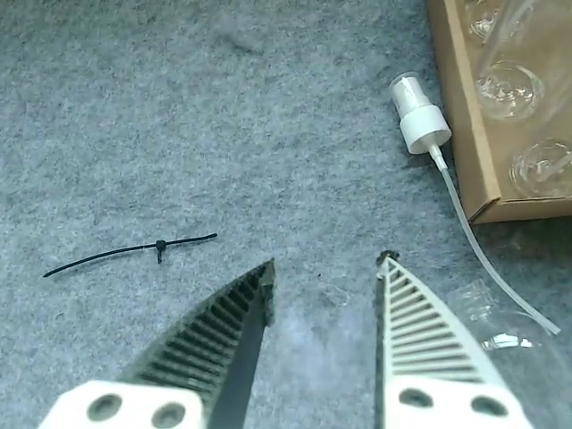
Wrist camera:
Compute the depth of point x=235, y=346 in camera coordinates. A rough figure will do.
0.10 meters

How far does point x=352, y=329 lie from the point of view of this shot? A rough figure will do.
0.21 meters

From this vantage point, how far off is point x=355, y=79? A rough figure will do.
0.24 meters

In terms of distance to the camera, which is greater: point x=382, y=175 or point x=428, y=338?
point x=382, y=175

